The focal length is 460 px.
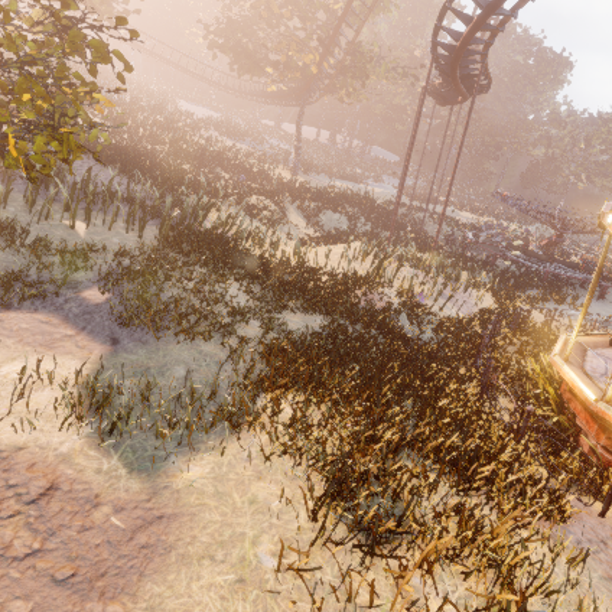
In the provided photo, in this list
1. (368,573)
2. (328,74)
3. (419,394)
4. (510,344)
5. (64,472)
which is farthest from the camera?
(328,74)

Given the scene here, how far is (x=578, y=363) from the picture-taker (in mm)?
10868

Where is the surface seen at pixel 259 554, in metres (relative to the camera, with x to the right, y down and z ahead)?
(-0.41, 2.37, 4.80)

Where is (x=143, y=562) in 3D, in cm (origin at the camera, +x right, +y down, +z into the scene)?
(-141, 226, 458)

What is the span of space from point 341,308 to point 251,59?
97.6 ft

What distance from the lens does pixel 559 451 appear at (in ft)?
32.1

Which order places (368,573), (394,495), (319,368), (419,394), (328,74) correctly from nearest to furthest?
(368,573), (394,495), (319,368), (419,394), (328,74)

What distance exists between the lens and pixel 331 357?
964 cm

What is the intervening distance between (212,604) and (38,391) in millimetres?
3809

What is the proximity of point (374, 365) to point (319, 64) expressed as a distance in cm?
3021

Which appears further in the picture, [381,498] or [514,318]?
[514,318]

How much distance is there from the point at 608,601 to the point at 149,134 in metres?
31.9

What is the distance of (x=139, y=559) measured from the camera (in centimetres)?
460

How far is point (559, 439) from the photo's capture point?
996 cm

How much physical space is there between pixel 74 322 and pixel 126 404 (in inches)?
103

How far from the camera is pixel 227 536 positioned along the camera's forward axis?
4949 mm

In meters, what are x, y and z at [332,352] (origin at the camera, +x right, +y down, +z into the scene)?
(0.62, 0.94, 9.91)

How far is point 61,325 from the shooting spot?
828 centimetres

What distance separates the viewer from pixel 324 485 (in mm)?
5686

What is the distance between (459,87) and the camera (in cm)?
1909

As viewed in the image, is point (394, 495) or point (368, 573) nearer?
point (368, 573)

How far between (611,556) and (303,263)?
477 inches

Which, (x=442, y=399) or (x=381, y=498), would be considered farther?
(x=442, y=399)
